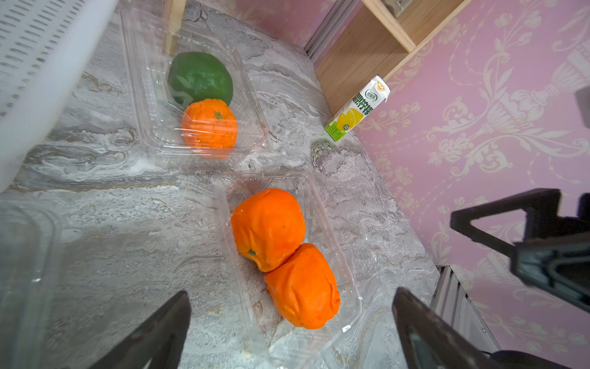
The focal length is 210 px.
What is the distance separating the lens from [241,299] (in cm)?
20.9

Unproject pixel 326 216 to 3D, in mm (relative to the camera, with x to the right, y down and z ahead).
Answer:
(57, 55, 346)

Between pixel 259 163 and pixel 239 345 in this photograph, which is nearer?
pixel 239 345

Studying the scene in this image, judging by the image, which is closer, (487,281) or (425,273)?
(425,273)

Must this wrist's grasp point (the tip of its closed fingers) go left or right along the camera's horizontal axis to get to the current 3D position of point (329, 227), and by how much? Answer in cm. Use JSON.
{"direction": "right", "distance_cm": 6.0}

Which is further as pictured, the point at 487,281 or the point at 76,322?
the point at 487,281

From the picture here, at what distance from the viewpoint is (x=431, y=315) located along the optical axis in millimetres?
75

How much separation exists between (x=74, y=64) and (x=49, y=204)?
112 mm

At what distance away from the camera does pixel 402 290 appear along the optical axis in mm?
90

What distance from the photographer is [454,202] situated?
0.522 metres

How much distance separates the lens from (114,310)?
0.504ft

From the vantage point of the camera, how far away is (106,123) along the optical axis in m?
0.210

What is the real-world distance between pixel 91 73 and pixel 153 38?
11.4 centimetres

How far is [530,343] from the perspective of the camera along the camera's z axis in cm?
47.2

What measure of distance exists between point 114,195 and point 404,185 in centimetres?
62.8

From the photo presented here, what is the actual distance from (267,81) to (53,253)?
393 millimetres

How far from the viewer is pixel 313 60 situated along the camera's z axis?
2.169 feet

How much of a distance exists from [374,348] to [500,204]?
0.747ft

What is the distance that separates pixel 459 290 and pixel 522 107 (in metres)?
0.414

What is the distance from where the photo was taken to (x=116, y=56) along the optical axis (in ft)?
0.827

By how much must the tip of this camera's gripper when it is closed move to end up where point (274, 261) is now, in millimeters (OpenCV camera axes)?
(-18, 21, 103)

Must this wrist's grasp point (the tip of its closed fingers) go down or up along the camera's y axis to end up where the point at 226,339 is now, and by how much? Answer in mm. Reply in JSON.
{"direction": "down", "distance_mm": 83}

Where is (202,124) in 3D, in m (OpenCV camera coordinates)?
(-0.097, -0.057, 0.222)

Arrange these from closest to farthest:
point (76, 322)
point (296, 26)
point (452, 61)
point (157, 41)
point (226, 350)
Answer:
point (76, 322)
point (226, 350)
point (157, 41)
point (452, 61)
point (296, 26)

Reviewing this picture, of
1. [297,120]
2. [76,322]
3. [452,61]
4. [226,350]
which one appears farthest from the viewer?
[452,61]

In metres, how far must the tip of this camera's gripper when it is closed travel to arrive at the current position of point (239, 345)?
0.140

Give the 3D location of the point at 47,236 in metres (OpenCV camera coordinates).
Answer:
(-0.179, 0.038, 0.151)
